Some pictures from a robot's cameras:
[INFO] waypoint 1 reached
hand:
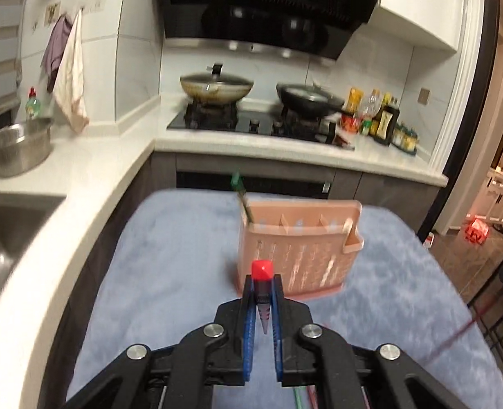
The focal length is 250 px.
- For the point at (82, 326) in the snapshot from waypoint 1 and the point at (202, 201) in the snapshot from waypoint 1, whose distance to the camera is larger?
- The point at (202, 201) in the snapshot from waypoint 1
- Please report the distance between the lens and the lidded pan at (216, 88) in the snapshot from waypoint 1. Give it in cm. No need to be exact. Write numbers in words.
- Eighty-nine centimetres
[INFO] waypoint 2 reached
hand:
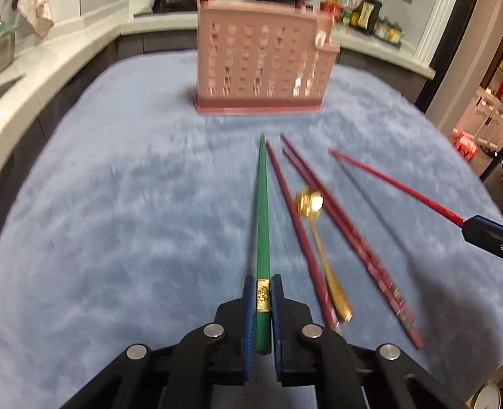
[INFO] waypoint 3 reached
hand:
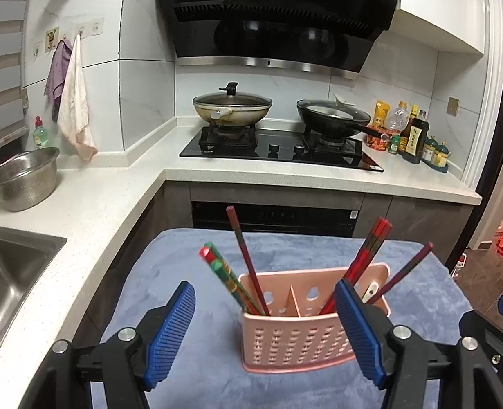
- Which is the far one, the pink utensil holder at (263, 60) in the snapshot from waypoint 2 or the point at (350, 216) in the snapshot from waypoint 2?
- The pink utensil holder at (263, 60) in the snapshot from waypoint 2
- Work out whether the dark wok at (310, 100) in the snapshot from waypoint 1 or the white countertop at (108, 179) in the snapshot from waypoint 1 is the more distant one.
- The dark wok
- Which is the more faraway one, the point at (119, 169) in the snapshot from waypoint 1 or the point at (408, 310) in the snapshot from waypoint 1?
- The point at (119, 169) in the snapshot from waypoint 1
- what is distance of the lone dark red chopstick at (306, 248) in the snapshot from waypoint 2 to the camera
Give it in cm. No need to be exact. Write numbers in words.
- Nineteen centimetres
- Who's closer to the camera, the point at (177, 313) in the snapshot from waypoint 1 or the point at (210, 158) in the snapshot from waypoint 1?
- The point at (177, 313) in the snapshot from waypoint 1
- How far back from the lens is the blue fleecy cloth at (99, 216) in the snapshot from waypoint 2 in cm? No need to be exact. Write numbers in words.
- Nineteen centimetres
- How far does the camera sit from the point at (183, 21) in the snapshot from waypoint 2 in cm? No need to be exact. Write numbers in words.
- Sixty-two centimetres
